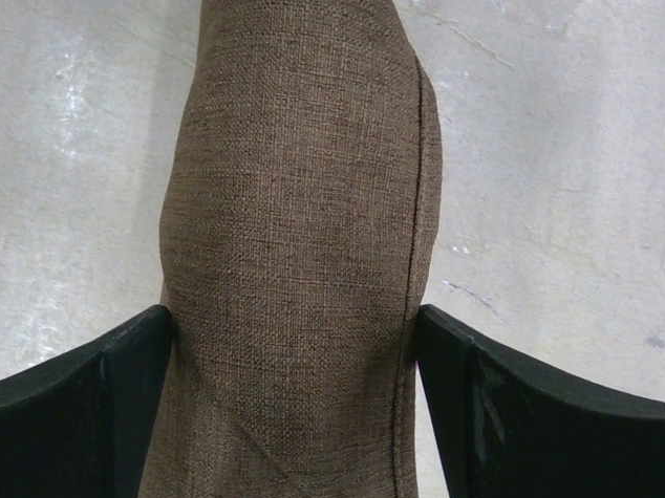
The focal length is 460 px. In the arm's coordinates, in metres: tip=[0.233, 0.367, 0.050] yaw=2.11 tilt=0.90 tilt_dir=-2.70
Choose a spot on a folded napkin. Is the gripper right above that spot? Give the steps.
Folded napkin: at (297, 210)
Spot straight below the gripper: (294, 305)
Offset right in the image ≈ -0.002 m
Offset up in the image ≈ 0.028 m
Image right, in the arm's axes = (cos(yaw), sin(yaw)) = (cos(2.11), sin(2.11)) = (-0.513, 0.858)
Image up, in the arm's axes = (-sin(yaw), cos(yaw)) = (-0.858, -0.513)
Move = offset right × image right + offset up × image up = -0.002 × (-0.513, 0.858) + 0.028 × (-0.858, -0.513) = (-0.023, -0.016) m
Target = tip + move = (0.233, 0.367) + (-0.023, -0.016) = (0.210, 0.351) m
Distance to move = √((-0.023)² + (-0.016)²) = 0.028 m
Lined up (within 0.02 m)? 0.028 ≥ 0.02, so no
